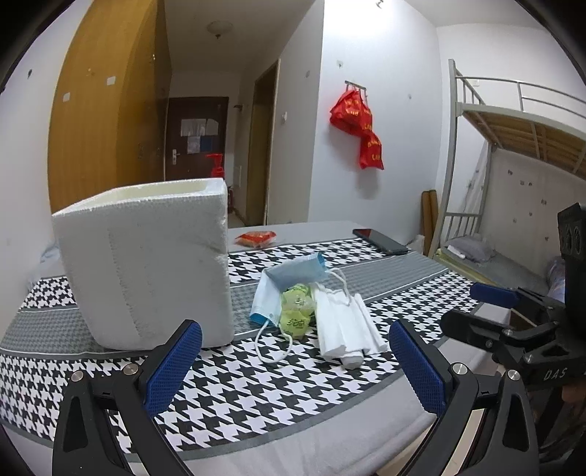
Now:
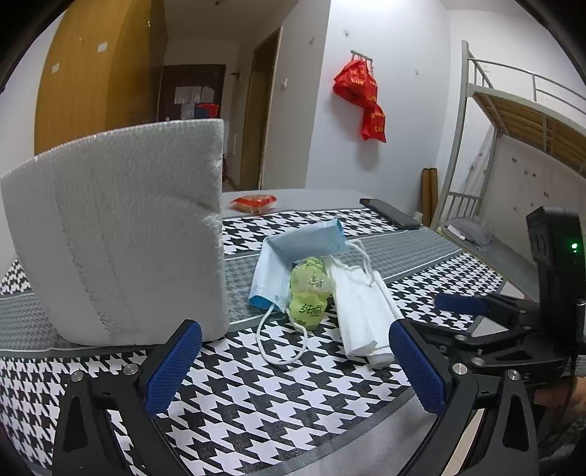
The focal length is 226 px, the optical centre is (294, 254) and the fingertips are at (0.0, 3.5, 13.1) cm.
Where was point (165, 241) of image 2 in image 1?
[189, 272]
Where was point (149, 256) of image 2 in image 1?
[178, 281]
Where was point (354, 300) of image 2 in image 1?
[331, 315]
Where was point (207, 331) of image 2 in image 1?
[216, 338]
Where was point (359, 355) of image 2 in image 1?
[333, 357]
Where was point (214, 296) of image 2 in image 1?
[222, 310]
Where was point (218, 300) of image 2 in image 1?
[225, 313]
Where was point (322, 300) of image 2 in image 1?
[305, 316]
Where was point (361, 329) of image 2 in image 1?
[334, 338]
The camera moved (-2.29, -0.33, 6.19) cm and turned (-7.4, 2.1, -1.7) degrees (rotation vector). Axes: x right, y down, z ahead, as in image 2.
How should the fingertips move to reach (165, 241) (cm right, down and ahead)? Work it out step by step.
Match in image 1: (189, 272)
Lens distortion: too large to triangulate
Depth by eye ≈ 11.3 cm
Right of the camera ≈ -7.3 cm
Down from the camera ≈ -0.8 cm
Offset = (right, down, depth) - fingertips = (-7.3, -0.8, 11.3) - (0.0, 3.5, 13.1) = (-7.3, -4.3, -1.8) cm
Between the fingers? no
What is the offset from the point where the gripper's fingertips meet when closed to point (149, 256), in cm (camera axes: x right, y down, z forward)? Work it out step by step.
Match in image 1: (178, 281)
Lens distortion: too large to triangulate
Depth by eye ≈ 11.3 cm
Right of the camera ≈ -8.5 cm
Down from the camera ≈ 0.1 cm
Offset = (right, down, depth) - fingertips = (-8.5, 0.1, 11.3) - (0.0, 3.5, 13.1) = (-8.5, -3.4, -1.8) cm
Between the fingers? no
